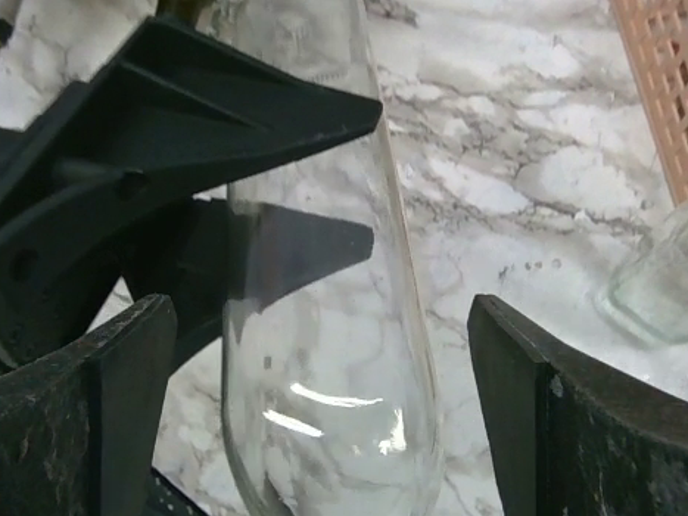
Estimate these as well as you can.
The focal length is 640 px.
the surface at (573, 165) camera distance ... 440 millimetres
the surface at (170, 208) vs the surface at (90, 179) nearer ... The surface at (90, 179)
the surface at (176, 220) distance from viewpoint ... 243 millimetres
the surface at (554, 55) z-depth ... 458 millimetres
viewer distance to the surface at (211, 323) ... 226 millimetres
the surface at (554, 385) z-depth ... 91 millimetres
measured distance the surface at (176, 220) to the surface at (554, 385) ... 181 millimetres
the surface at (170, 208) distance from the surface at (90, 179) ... 77 millimetres
